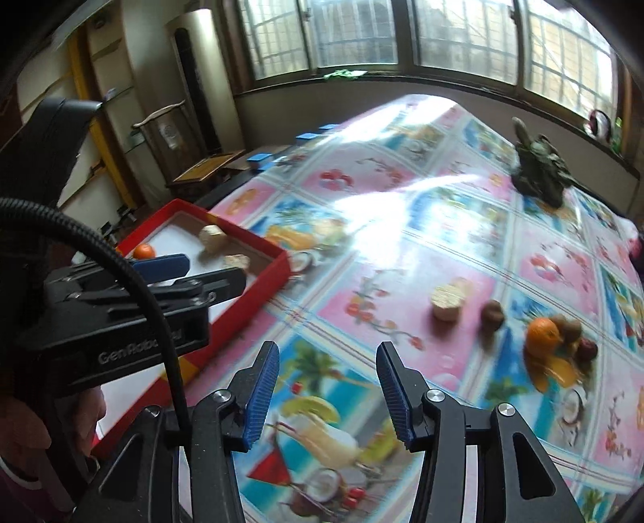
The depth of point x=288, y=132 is 151 cm.
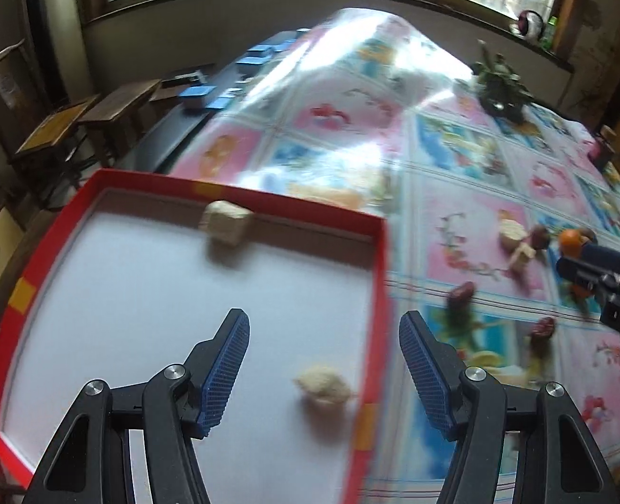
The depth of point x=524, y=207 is 27 cm.
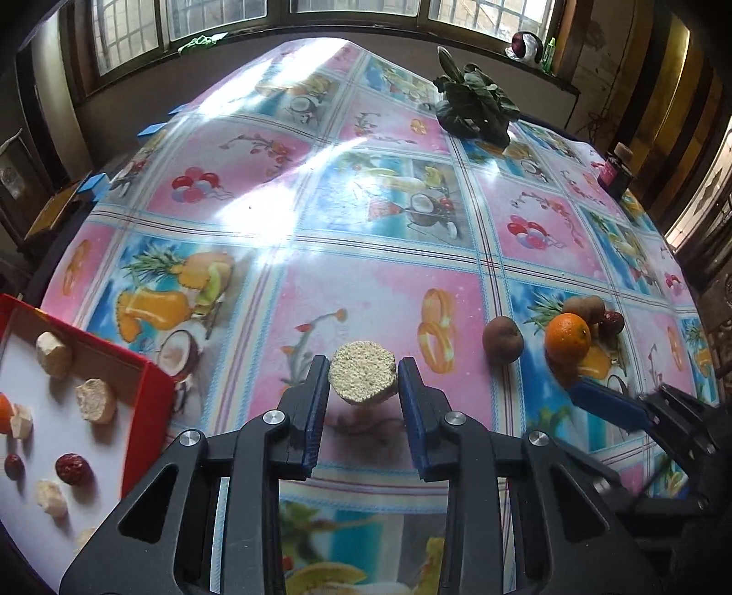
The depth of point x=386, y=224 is 20 cm.
